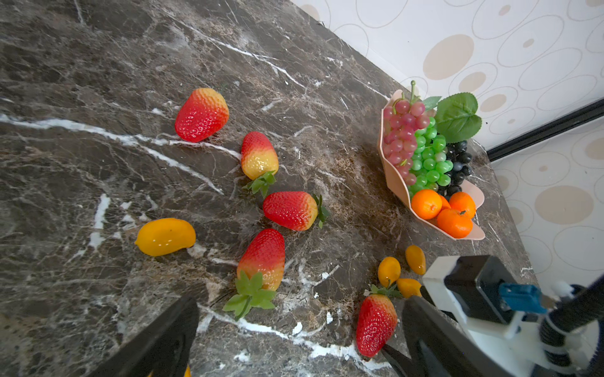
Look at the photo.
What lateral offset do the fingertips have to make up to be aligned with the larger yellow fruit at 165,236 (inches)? 4 inches to the left.
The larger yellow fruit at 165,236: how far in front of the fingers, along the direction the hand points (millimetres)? 68 millimetres.
